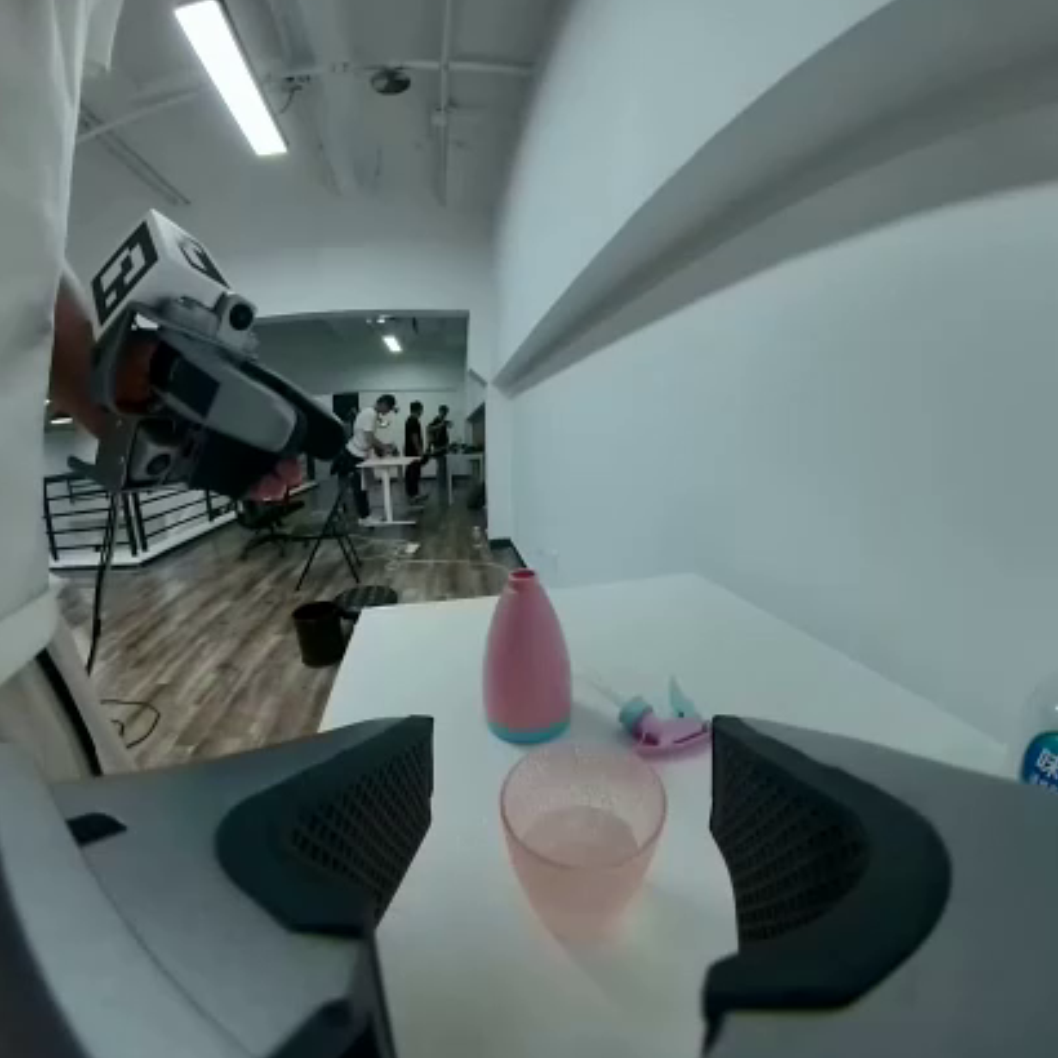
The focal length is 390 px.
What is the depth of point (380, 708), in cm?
36.6
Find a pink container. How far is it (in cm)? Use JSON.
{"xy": [527, 661], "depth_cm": 31.9}
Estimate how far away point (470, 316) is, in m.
3.298
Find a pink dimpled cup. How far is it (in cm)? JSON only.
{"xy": [584, 814], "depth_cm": 19.0}
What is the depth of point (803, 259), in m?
0.492
